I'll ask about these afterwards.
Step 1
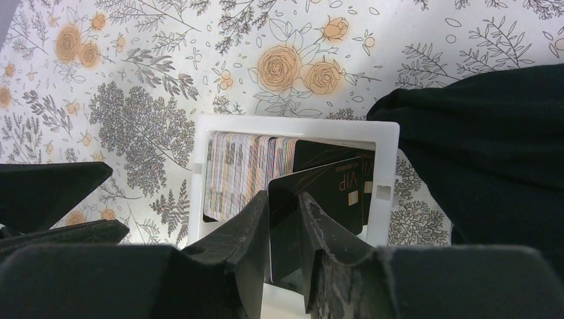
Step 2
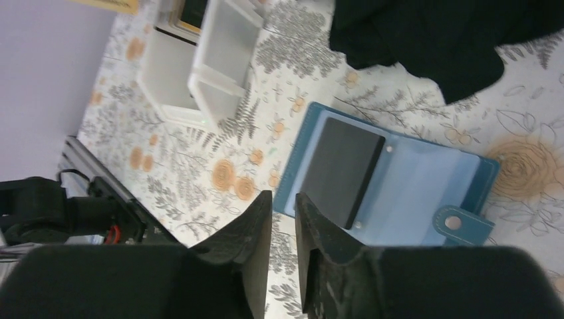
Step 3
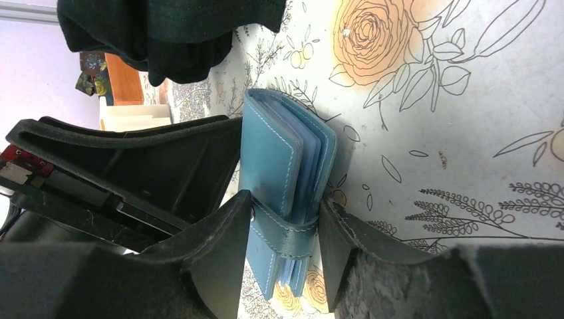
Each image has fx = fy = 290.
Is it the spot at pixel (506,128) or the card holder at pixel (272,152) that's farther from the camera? card holder at pixel (272,152)
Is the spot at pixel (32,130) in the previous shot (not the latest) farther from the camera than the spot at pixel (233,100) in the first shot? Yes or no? Yes
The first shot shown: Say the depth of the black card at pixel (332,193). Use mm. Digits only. 163
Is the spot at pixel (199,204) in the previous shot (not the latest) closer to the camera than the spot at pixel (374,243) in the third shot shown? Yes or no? No
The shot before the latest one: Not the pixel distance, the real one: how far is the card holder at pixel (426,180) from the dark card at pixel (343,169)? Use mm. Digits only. 64
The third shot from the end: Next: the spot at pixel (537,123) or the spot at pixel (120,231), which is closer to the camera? spot at pixel (537,123)
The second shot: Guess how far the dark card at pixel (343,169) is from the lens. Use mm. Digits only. 243
